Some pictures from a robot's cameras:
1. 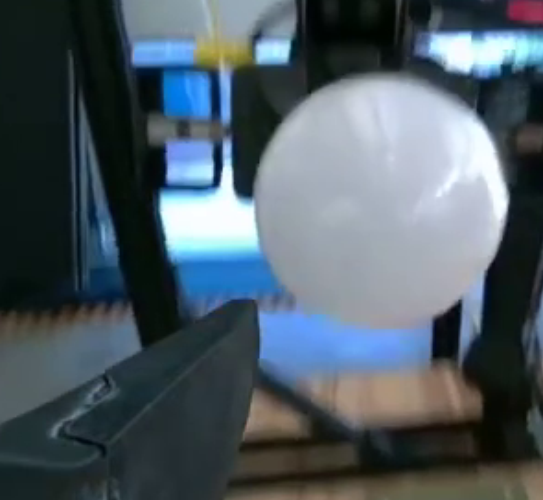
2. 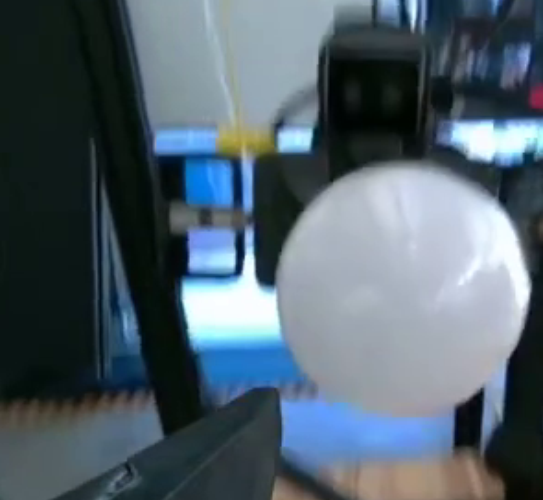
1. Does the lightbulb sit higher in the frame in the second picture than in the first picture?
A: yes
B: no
B
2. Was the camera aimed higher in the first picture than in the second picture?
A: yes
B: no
B
